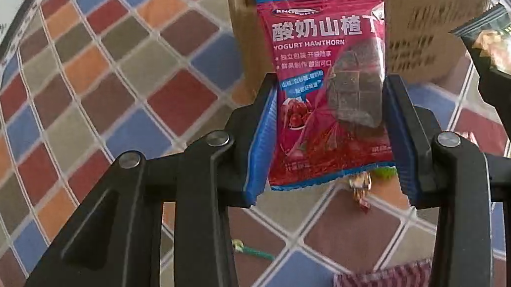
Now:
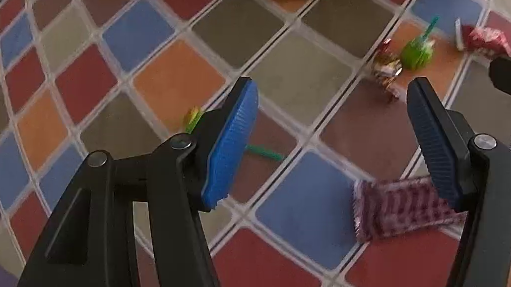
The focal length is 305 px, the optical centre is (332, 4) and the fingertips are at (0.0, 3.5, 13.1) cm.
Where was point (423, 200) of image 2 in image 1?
out of view
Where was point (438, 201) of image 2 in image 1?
out of view
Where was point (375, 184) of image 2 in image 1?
[352, 276]
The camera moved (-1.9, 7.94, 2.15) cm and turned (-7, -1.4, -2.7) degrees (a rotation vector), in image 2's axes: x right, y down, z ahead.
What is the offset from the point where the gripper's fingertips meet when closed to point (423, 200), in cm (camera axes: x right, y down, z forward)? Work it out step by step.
In image 1: out of view, so can't triangulate
Depth ≈ 17.0 cm
Right of the camera ≈ 6.2 cm
Down from the camera ≈ 13.3 cm
Offset = (right, down, depth) - fingertips = (6.2, 13.3, 17.0) - (0.0, 3.5, 13.1) = (6.2, 9.8, 3.9) cm
Is that point where the fingertips would close? no
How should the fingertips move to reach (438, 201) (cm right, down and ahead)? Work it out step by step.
In image 1: out of view, so can't triangulate
Depth ≈ 17.0 cm
Right of the camera ≈ 7.4 cm
Down from the camera ≈ 13.7 cm
Offset = (right, down, depth) - fingertips = (7.4, 13.7, 17.0) - (0.0, 3.5, 13.1) = (7.4, 10.2, 3.9) cm
Is that point where the fingertips would close? no
